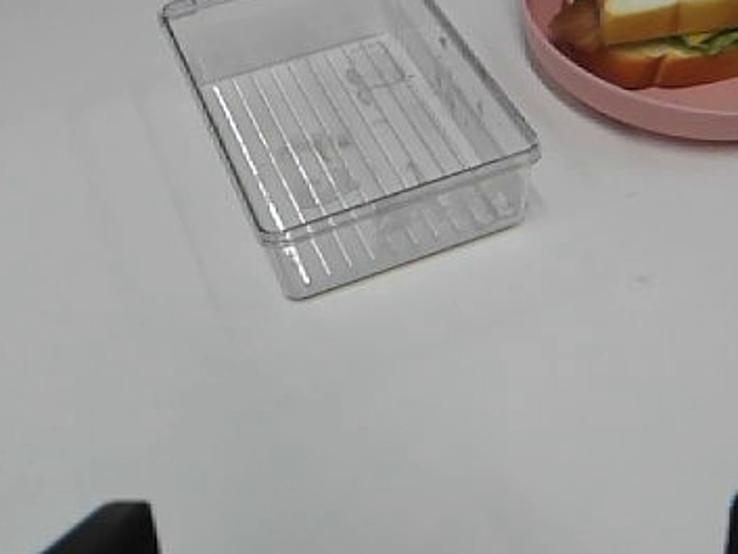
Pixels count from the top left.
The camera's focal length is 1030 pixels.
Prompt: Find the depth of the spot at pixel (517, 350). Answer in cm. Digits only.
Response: 44.4

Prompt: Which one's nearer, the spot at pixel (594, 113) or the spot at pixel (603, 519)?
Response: spot at pixel (603, 519)

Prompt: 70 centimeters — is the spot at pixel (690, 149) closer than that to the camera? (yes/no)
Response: yes

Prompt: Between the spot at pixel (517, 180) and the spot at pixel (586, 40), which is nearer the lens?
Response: spot at pixel (517, 180)

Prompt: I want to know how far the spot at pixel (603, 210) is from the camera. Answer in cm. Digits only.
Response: 49.6

